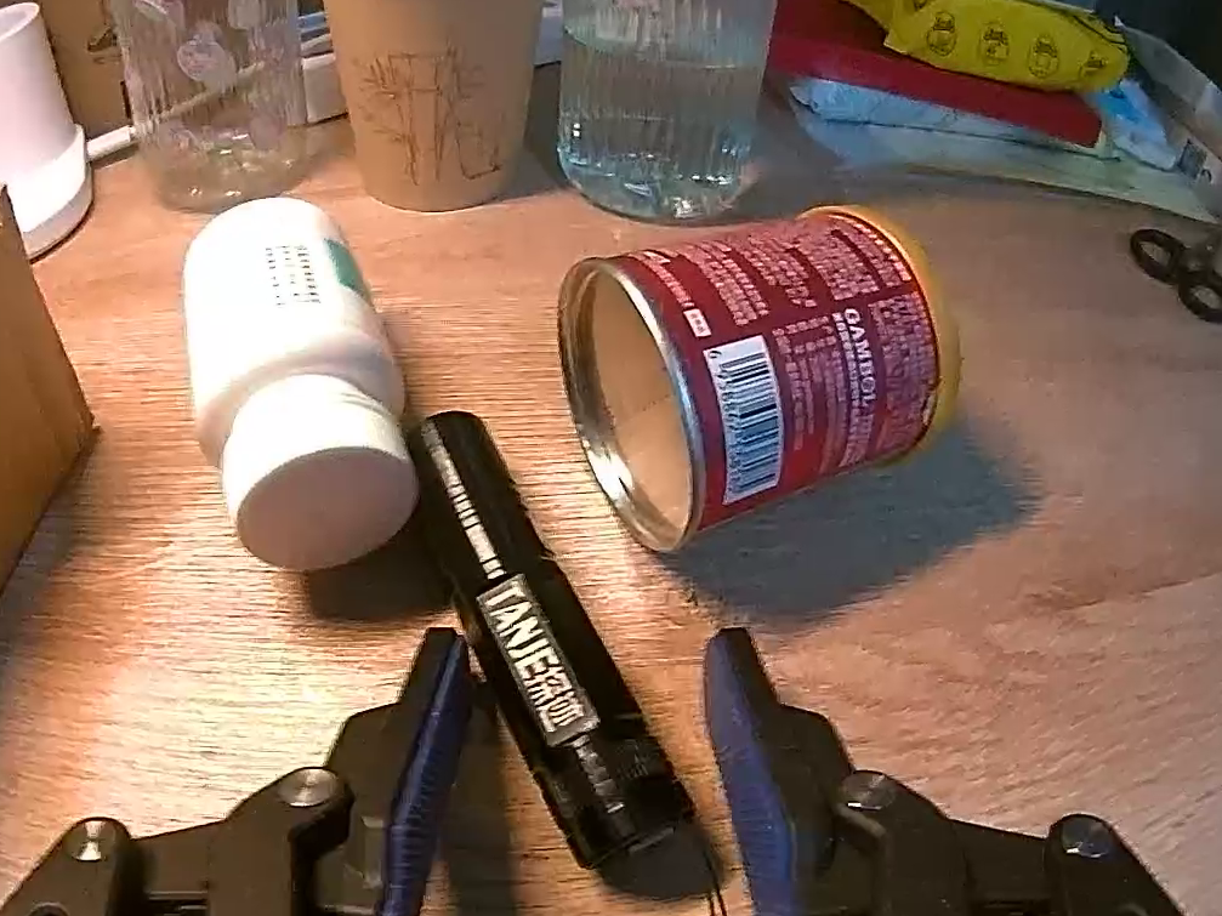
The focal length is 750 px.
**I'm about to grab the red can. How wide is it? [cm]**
around 4.6 centimeters

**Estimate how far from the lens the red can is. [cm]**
around 11.4 centimeters

